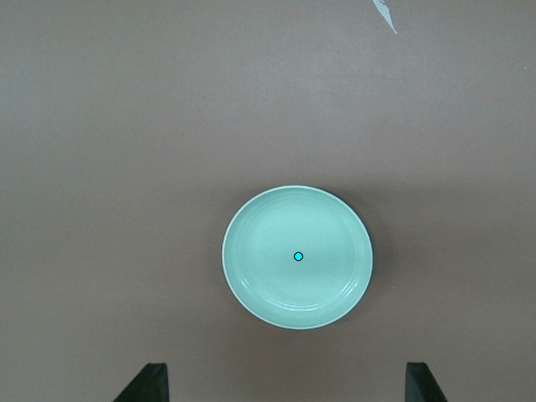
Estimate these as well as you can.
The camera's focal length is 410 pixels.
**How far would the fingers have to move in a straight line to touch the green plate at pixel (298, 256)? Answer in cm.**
38.5 cm

